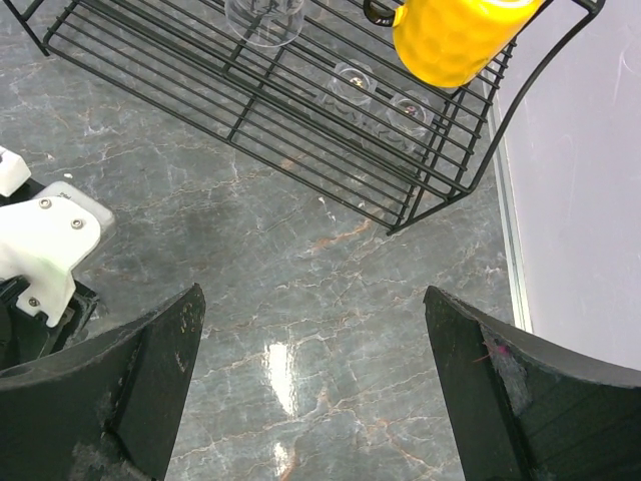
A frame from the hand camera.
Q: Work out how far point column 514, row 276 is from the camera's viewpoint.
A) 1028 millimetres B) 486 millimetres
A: B
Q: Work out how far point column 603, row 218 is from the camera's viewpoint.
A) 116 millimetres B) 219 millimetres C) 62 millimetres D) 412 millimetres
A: D
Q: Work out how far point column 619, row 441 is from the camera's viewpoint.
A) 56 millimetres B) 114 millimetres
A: A
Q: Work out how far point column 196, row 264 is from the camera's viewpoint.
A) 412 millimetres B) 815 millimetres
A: A
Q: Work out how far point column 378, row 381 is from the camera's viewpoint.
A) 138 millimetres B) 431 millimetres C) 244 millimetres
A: B
